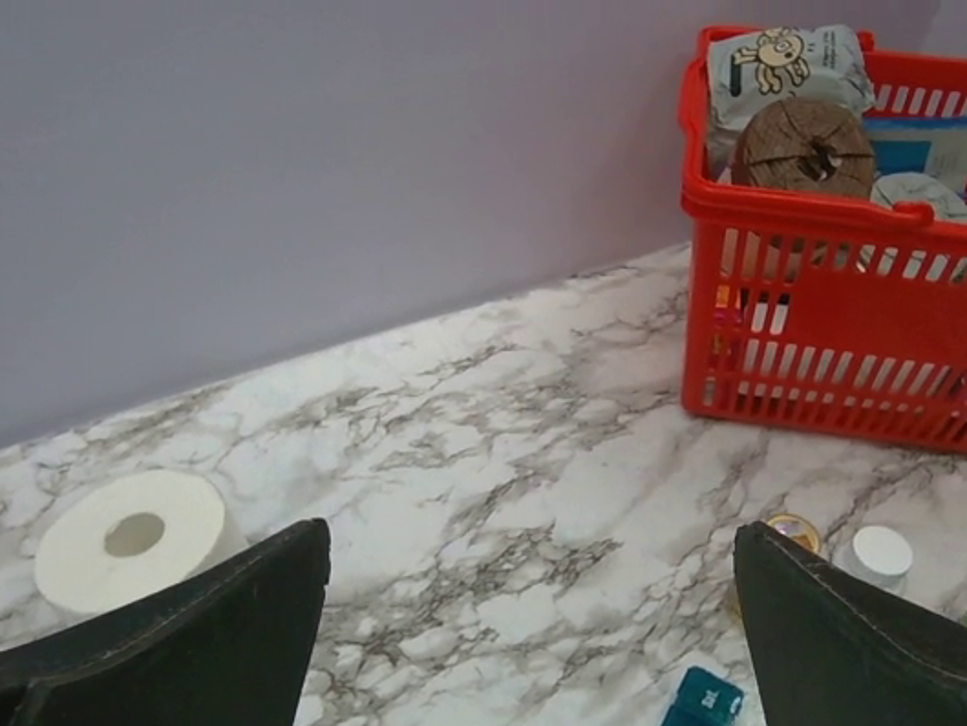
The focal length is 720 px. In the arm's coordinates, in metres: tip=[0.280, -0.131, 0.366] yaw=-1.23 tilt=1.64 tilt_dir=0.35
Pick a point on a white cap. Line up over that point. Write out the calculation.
White cap: at (878, 556)
Spot straight below the gripper: below the picture
Error right in the picture: about 0.221 m
Error up in the picture: about 0.180 m
Picture right, in the arm's axes = (cos(yaw), sin(yaw)) = (cos(-1.23), sin(-1.23)) = (0.334, -0.942)
Picture up, in the arm's axes = (-sin(yaw), cos(yaw)) = (0.942, 0.334)
Move = error right * picture right + error up * picture up = 0.221 * (0.334, -0.942) + 0.180 * (0.942, 0.334) = (0.243, -0.148) m
Goal = tip + move = (0.280, -0.131) + (0.243, -0.148) = (0.523, -0.279) m
Length of the move = sqrt(0.243^2 + (-0.148)^2) = 0.285 m
Already lined up (within 0.02 m)? 0.285 >= 0.02, so no
